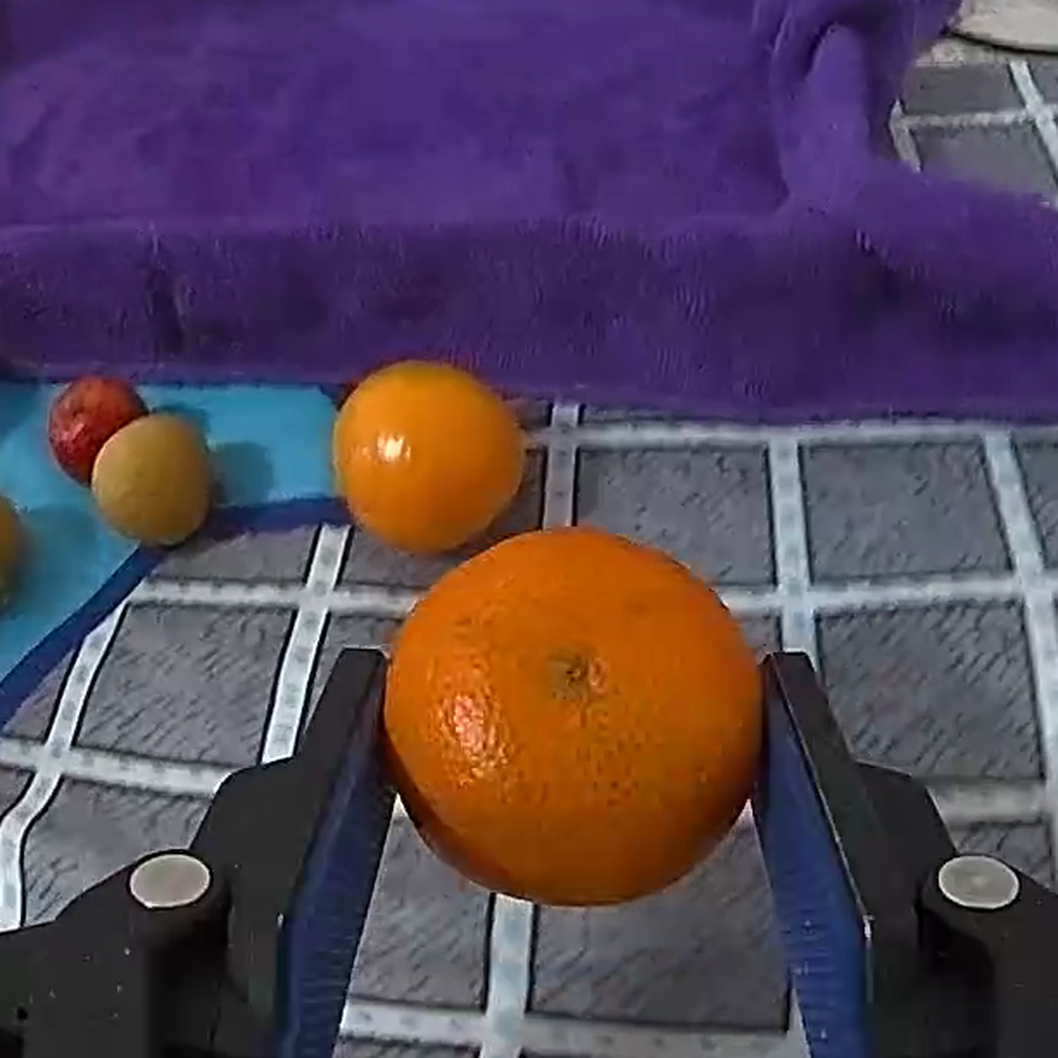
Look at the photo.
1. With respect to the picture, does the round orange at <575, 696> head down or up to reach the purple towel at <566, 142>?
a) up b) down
a) up
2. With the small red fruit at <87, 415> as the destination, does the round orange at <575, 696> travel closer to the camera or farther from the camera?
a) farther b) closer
a) farther
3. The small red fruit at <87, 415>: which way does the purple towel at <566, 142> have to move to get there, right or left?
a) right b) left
b) left
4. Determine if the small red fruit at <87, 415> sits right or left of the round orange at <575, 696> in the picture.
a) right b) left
b) left
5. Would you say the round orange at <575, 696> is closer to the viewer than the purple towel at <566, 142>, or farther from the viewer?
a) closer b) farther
a) closer
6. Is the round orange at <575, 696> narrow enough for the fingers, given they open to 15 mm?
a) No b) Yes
a) No
